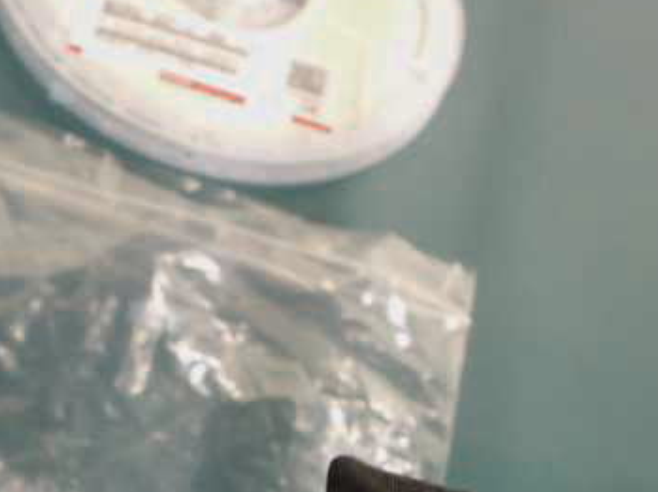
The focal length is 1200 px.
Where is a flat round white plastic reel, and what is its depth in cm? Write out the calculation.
Pixel: (234, 57)
Opposite edges: (38, 82), (451, 82)
Span in pixels = 451 − 38 = 413 px
True span ≈ 15.2 cm
Depth = focal length × true span ÷ span in pixels = 1200 × 15.2 ÷ 413 = 44.2 cm
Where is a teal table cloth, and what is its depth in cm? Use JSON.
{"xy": [621, 227], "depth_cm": 43.9}
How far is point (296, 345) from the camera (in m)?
0.38
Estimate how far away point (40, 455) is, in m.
0.34
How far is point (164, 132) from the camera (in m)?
0.40
